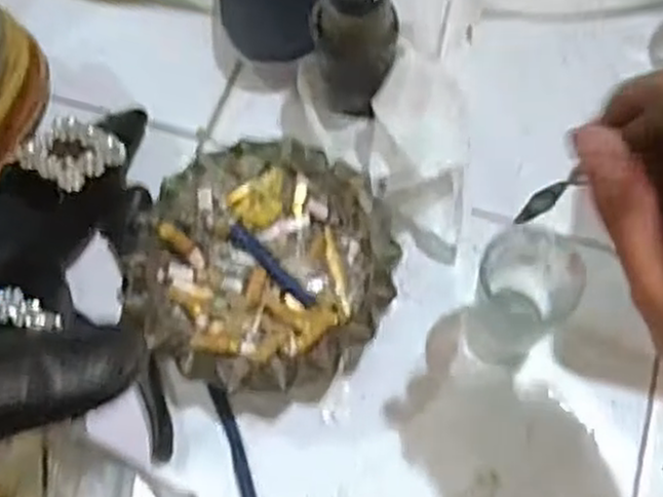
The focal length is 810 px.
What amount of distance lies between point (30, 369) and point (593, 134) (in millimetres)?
184

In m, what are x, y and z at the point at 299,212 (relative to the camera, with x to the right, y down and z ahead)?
(-0.019, -0.021, 0.467)

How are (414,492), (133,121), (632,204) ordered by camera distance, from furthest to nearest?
(133,121) > (414,492) > (632,204)

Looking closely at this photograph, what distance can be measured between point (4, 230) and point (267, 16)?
21.3 centimetres

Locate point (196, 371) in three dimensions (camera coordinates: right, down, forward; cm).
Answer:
(-7.0, 6.4, 42.7)

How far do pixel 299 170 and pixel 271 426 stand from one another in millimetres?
148

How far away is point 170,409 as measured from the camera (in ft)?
1.479

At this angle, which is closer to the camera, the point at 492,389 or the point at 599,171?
the point at 599,171

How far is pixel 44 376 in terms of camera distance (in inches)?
7.66

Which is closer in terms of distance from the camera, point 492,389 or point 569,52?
point 492,389

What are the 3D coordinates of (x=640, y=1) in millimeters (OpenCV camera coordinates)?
(216, -172, 554)

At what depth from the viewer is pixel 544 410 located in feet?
1.448

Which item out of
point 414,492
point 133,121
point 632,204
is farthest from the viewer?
point 133,121

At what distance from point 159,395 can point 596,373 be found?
0.795 ft

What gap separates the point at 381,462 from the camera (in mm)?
437

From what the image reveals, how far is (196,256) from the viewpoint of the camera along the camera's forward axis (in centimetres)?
46.9

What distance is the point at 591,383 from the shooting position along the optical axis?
1.465 feet

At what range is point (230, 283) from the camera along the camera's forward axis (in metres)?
0.455

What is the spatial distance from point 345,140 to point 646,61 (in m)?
0.214

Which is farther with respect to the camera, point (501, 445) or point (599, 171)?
point (501, 445)

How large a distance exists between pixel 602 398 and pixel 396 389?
114mm

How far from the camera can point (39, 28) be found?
0.558 metres

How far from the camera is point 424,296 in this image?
1.555 feet
